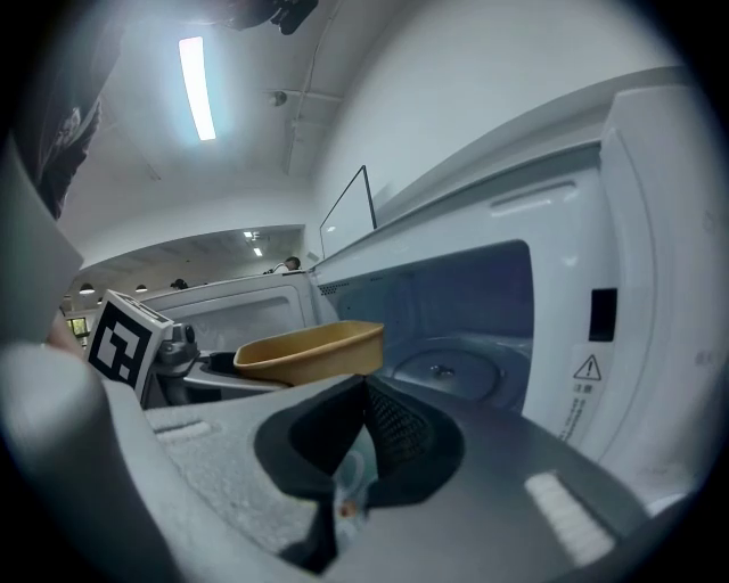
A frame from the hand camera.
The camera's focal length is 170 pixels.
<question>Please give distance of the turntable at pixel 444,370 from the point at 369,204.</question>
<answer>101.9 cm</answer>
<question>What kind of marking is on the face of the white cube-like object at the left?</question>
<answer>A black and white square fiducial marker</answer>
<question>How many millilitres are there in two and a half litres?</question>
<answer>2,500 millilitres</answer>
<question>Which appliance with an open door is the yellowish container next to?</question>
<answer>A microwave</answer>
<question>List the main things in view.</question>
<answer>Microwave, yellowish container, black and white marker, gripper, ceiling light</answer>
